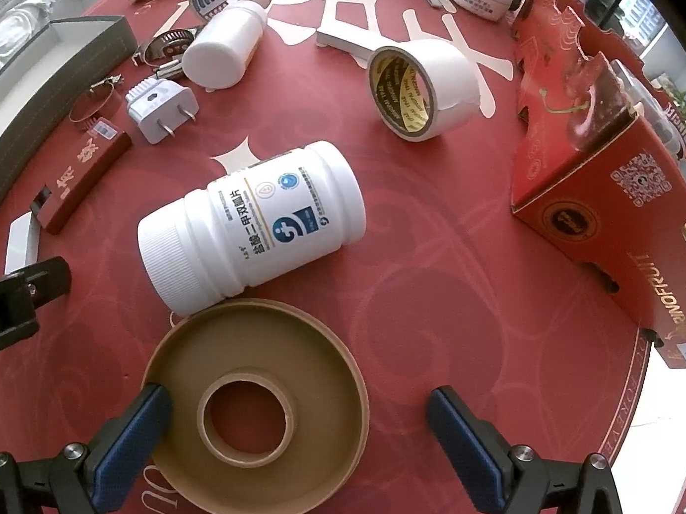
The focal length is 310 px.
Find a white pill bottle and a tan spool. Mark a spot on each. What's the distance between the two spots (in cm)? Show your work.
White pill bottle: pixel (269, 218), depth ≈ 8.5 cm
Tan spool: pixel (274, 345), depth ≈ 10.9 cm
Difference across the image ≈ 4.0 cm
Depth difference = 10.9 − 8.5 = 2.4 cm
Total distance = √(difference across the image² + depth difference²) = √(4.0² + 2.4²) = 4.7 cm
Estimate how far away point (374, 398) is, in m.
0.111
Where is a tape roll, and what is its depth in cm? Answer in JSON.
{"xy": [412, 96], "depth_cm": 12.6}
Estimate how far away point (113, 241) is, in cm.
12.2
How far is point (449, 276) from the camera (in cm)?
11.8
